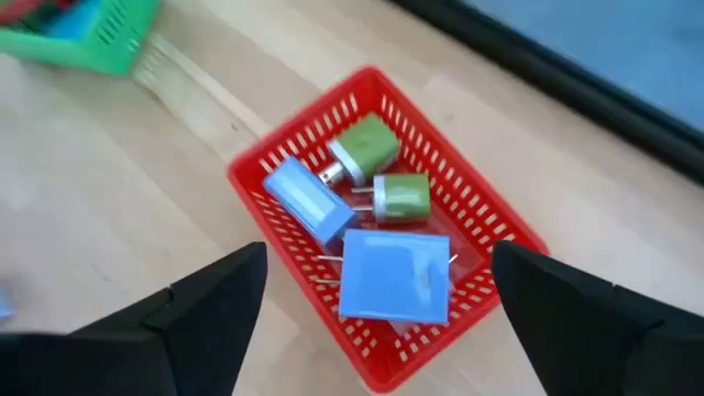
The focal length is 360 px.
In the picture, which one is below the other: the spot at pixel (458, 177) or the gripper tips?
The gripper tips.

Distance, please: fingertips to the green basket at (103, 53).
~30.3 cm.

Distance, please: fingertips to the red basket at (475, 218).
~12.6 cm.

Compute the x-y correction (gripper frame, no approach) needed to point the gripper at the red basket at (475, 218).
Right by 6.5 cm; down by 3.3 cm.

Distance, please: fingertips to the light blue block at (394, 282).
~8.0 cm.

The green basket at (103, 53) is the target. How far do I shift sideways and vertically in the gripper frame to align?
Left by 20.9 cm; up by 6.4 cm.

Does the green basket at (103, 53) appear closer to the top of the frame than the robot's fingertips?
Yes.

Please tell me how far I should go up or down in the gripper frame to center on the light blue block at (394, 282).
Down by 5.0 cm.

